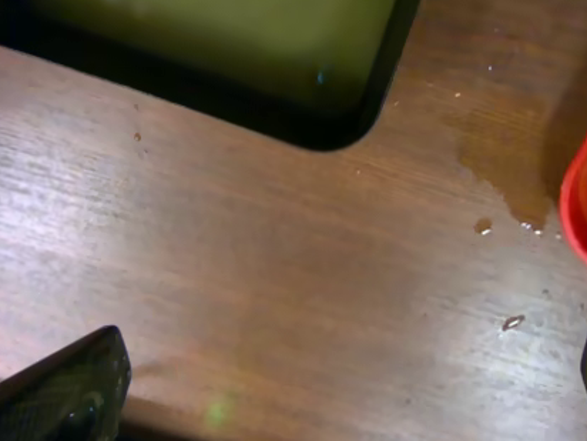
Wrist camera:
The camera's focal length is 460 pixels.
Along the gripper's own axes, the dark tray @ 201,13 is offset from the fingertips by 7 cm to the left, 5 cm up and 16 cm forward.
